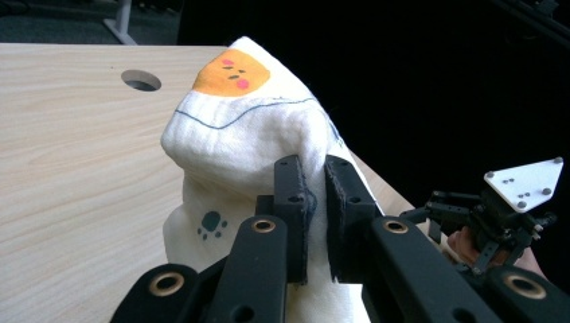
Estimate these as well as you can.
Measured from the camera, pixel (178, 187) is 29.6 cm away.
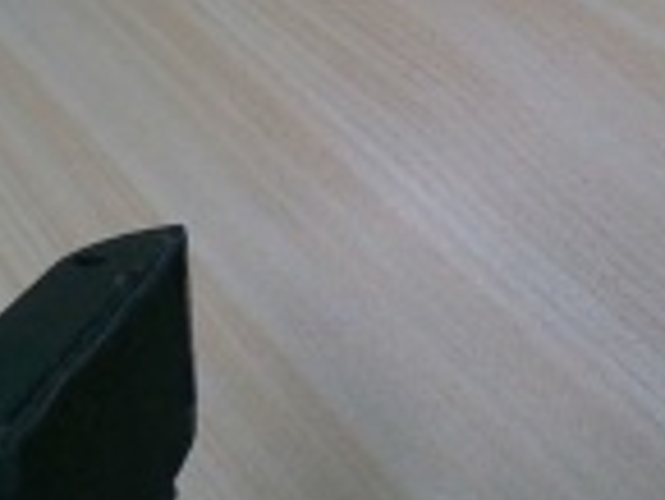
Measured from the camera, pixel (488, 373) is 13.8 cm away.
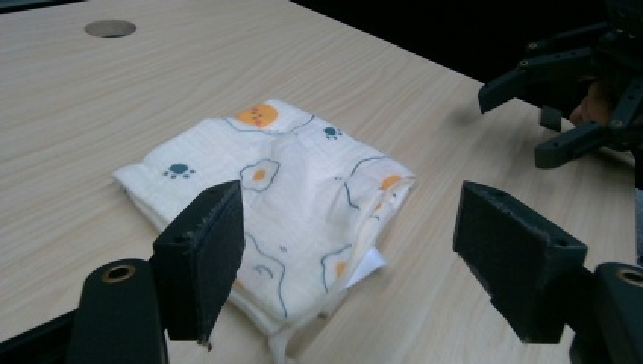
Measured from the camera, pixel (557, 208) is 25.6 cm away.
